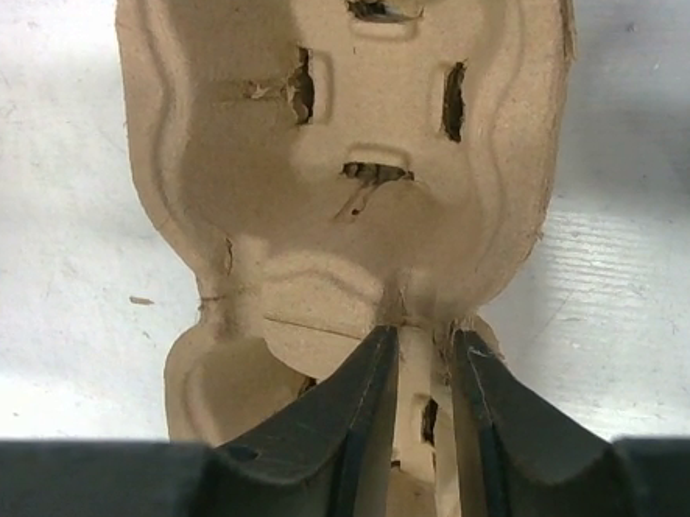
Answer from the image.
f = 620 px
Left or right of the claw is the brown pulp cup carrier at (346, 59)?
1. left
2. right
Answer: 1
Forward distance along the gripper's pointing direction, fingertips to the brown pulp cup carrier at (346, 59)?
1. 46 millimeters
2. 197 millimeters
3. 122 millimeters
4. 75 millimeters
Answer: 4
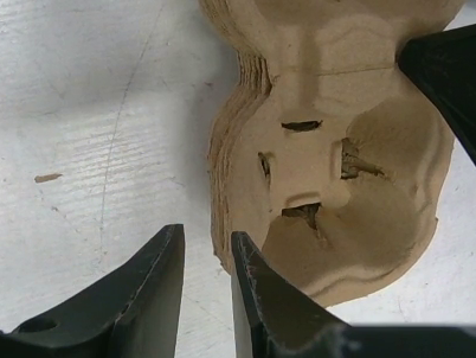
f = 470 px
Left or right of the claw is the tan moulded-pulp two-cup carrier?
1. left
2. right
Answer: 2
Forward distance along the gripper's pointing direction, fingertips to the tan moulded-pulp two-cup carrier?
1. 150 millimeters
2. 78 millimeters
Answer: 2
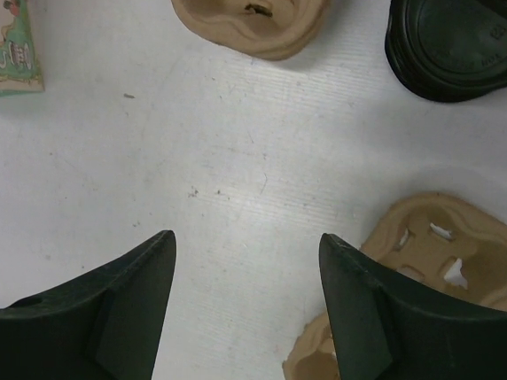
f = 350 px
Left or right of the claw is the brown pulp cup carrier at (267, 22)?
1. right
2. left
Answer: 1
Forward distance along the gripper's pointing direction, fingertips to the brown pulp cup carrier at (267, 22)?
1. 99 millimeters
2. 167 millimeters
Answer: 2
